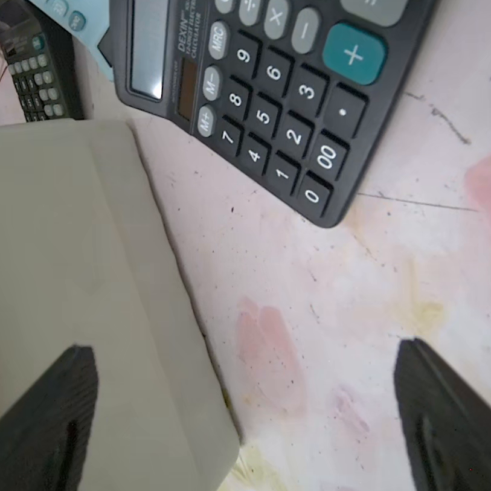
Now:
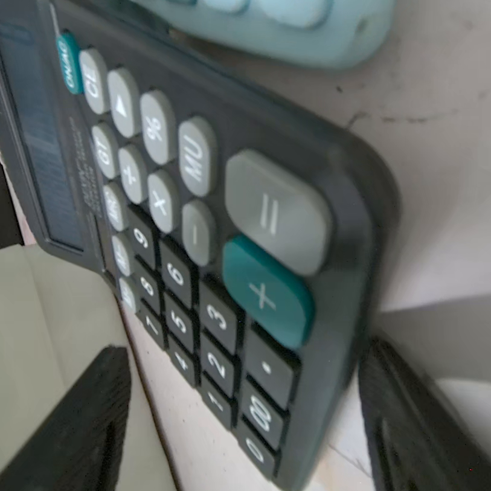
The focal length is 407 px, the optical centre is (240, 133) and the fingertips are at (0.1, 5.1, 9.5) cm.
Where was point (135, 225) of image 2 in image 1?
[240, 46]
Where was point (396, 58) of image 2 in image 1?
out of view
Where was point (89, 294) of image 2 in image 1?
[128, 162]
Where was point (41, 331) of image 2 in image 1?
[96, 186]
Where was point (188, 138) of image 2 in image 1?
out of view
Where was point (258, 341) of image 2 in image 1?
[341, 93]
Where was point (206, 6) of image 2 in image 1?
out of view
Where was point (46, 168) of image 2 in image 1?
[148, 24]
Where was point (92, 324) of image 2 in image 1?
[132, 186]
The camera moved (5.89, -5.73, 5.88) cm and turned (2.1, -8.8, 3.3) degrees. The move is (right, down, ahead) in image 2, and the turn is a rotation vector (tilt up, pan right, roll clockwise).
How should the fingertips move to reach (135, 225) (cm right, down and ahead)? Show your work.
In image 1: (240, 46)
Lens distortion: small, but non-square pixels can throw off triangulation
Depth by eye ≈ 12.5 cm
Right of the camera ≈ -3.2 cm
Down from the camera ≈ 2.6 cm
Offset = (right, down, depth) - fingertips = (-3.2, 2.6, 12.5) - (0.1, 5.1, 9.5) = (-3.3, -2.5, 3.0) cm
Between the fingers? no
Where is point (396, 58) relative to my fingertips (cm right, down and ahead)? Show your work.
In image 1: out of view, so can't triangulate
Depth by eye ≈ 7.8 cm
Right of the camera = (x - centre x) × depth / focal length = (396 - 240) × 7.8 / 407 = 3.0 cm
Down from the camera = (y - centre y) × depth / focal length = (58 - 133) × 7.8 / 407 = -1.4 cm
Offset = (right, down, depth) - fingertips = (3.0, -1.4, 7.8) - (0.1, 5.1, 9.5) = (2.9, -6.5, -1.7) cm
Between the fingers? no
